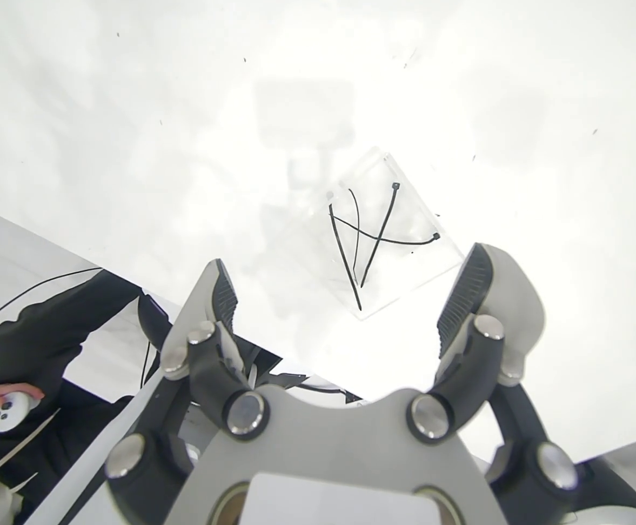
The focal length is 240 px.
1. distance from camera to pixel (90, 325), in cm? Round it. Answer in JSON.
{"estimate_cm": 73}
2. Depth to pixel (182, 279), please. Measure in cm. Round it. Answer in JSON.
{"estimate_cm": 25}
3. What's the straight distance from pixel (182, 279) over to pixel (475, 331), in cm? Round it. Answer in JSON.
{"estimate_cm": 25}
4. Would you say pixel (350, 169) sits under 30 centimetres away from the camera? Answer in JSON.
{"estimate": true}
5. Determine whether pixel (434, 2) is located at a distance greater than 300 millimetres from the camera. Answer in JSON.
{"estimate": false}
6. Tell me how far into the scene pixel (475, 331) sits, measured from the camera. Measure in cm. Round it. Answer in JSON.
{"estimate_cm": 7}
